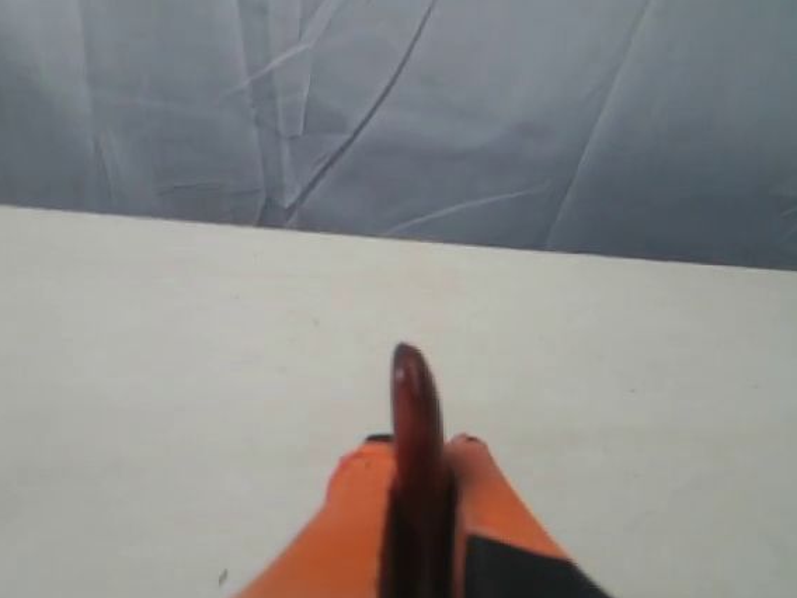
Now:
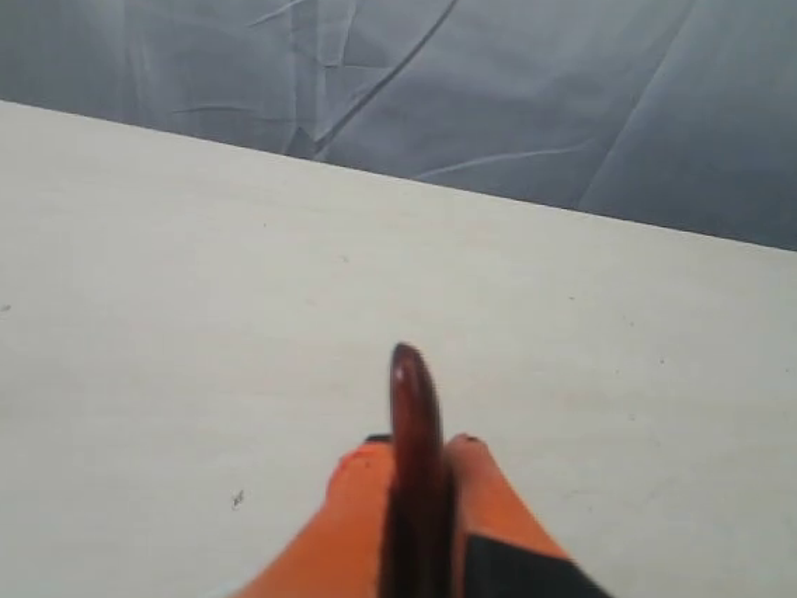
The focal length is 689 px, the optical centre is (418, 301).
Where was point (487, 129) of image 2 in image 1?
[449, 181]
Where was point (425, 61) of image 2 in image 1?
[383, 123]
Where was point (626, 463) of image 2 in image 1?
[610, 493]
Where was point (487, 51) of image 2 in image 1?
[440, 108]
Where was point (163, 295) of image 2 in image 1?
[143, 374]
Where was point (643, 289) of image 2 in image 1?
[612, 320]
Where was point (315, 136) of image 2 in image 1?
[284, 205]
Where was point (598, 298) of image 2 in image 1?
[569, 333]
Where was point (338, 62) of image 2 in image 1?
[300, 132]
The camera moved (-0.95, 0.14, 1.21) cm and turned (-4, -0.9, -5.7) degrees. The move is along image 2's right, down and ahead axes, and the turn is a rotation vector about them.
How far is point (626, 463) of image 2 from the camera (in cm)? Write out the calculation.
Same point in image 1: (610, 493)
Lens distortion: small
Corrected for the turn = (610, 493) rotated by (4, 0.9, 5.7) degrees = (601, 461)
Parallax in x = 601 − 626 = -25 px
Pixels from centre = 601 − 418 = 183 px
Depth = (focal length × move right − pixels from centre × move ahead) / parallax = (689 × (-0.95) − 183 × 1.21) / (-25) = (-654.55 − 221.43) / (-25) = -875.98 / (-25) = 35.0 cm
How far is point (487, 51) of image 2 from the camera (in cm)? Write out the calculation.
Same point in image 1: (440, 108)
Lens distortion: small
Corrected for the turn = (440, 108) rotated by (4, 0.9, 5.7) degrees = (473, 59)
Parallax in x = 473 − 487 = -14 px
Pixels from centre = 473 − 418 = 55 px
Depth = (focal length × move right − pixels from centre × move ahead) / parallax = (689 × (-0.95) − 55 × 1.21) / (-14) = (-654.55 − 66.55) / (-14) = -721.1 / (-14) = 51.5 cm
